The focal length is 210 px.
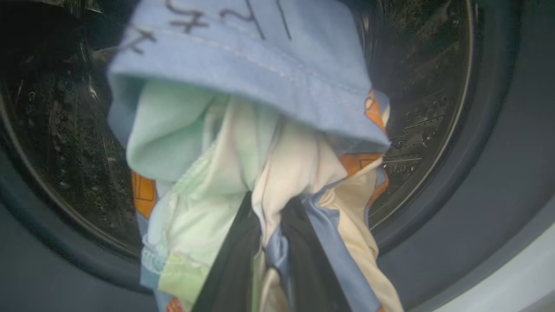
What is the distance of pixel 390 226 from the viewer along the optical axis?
186 millimetres

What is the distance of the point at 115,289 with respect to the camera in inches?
6.09
